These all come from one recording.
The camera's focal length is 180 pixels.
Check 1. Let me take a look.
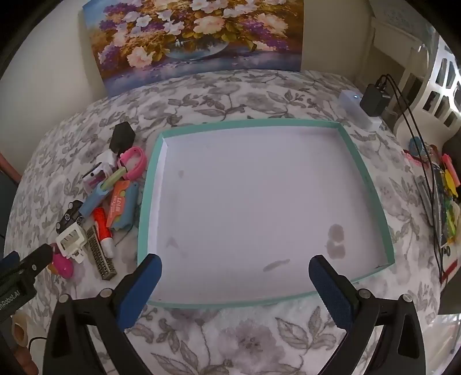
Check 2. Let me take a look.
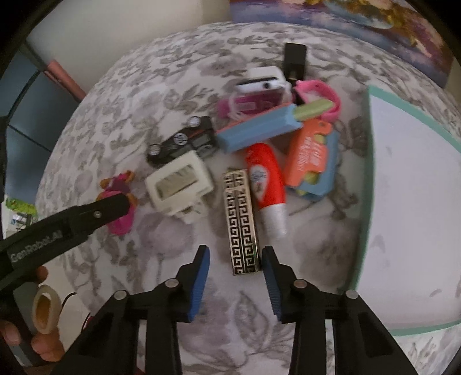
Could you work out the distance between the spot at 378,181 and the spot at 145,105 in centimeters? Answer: 32 cm
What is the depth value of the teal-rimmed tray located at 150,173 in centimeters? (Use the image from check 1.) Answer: 21 cm
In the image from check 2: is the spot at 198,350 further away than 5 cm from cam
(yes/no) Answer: yes
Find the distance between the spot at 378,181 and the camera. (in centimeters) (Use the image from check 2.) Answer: 12 cm
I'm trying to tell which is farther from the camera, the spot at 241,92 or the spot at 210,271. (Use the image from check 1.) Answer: the spot at 241,92
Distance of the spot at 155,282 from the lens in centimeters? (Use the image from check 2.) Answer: 15 cm
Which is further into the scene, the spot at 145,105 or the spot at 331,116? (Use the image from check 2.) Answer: the spot at 145,105
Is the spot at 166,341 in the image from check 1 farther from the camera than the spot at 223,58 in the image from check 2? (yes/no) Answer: no
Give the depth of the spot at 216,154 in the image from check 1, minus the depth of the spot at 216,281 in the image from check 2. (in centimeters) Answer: 11 cm
